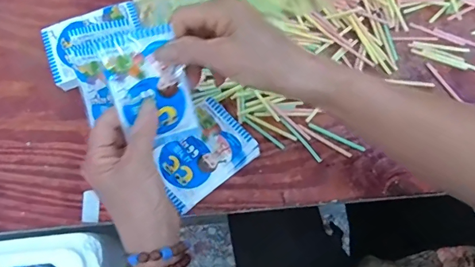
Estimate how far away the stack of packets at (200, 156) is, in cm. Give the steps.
Opposite edges: (166, 192), (245, 129)
True size ≈ 10.6 cm
Size in pixels = sqrt((245 - 166)^2 + (192 - 129)^2) = 101 px
Focal length ≈ 410 px
Distance from the camera = focal length * true size / size in pixels = 410 * 10.6 / 101 = 43.0 cm
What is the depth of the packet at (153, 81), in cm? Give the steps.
Opposite edges: (129, 30), (160, 139)
True size ≈ 9.8 cm
Size in pixels = sqrt((160 - 129)^2 + (139 - 30)^2) = 113 px
Distance from the camera = focal length * true size / size in pixels = 410 * 9.8 / 113 = 35.6 cm
